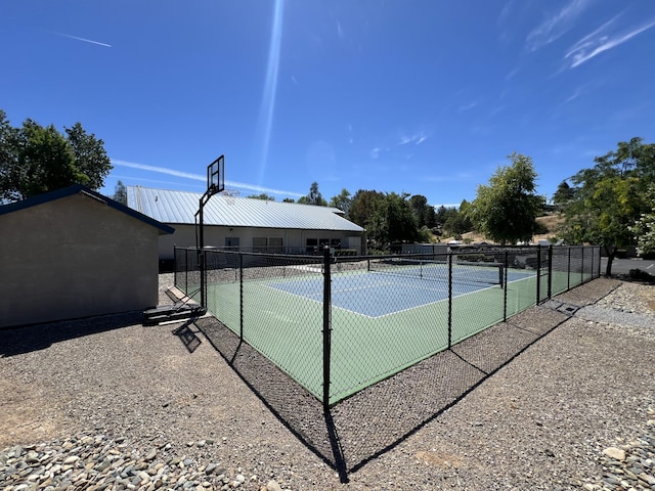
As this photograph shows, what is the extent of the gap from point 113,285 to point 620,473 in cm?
1071

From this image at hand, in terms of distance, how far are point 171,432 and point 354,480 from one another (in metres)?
2.06

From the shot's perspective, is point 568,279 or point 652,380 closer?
point 652,380

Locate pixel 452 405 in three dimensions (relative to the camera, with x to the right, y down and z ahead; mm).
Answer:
(1605, 2050, 3742)

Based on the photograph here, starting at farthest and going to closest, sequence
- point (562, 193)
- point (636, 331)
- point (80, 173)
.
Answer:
point (562, 193), point (80, 173), point (636, 331)

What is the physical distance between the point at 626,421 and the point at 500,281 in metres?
9.26

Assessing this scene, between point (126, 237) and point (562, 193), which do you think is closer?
point (126, 237)

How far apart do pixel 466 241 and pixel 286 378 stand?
157 ft

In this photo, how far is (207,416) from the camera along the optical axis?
352 cm

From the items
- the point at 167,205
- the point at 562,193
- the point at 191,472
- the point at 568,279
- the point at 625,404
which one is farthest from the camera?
the point at 562,193

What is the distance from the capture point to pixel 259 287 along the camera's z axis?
1311 centimetres

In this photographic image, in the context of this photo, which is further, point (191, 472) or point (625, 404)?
point (625, 404)

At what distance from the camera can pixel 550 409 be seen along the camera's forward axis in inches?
143

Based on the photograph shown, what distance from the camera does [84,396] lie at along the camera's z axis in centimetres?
397

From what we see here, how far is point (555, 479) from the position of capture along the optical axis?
2.55m

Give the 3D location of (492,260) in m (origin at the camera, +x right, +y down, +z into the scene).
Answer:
(11.48, 1.03, 20.31)

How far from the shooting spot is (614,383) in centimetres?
434

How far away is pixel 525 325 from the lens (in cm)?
715

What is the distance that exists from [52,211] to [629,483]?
1132 cm

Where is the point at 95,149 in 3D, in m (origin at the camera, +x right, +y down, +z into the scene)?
(-27.11, -11.19, 34.19)

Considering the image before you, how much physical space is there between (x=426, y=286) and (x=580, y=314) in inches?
231

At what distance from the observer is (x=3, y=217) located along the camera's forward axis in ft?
22.9

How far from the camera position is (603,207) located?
16828mm
